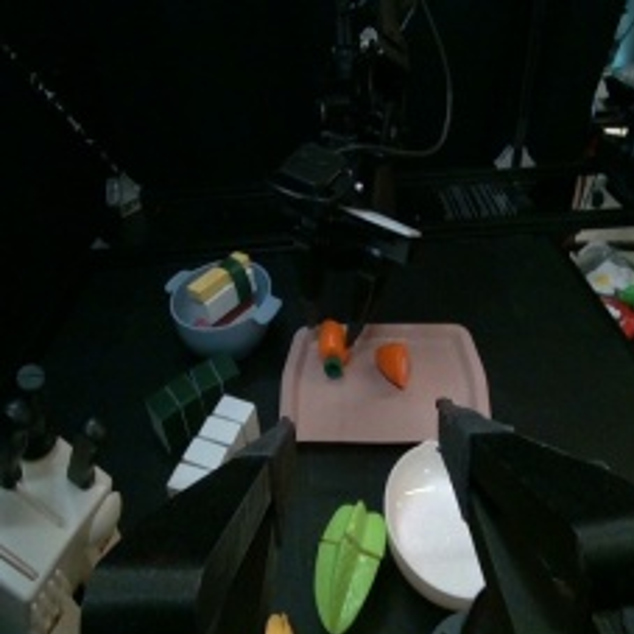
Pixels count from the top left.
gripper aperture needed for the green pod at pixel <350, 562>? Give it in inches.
Somewhere near 1.8 in.
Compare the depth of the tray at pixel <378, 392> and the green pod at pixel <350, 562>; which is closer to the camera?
It looks like the green pod is nearer.
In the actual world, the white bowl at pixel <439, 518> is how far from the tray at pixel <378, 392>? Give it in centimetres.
approx 13.8 cm
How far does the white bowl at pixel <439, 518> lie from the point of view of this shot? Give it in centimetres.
Around 36.9 cm.
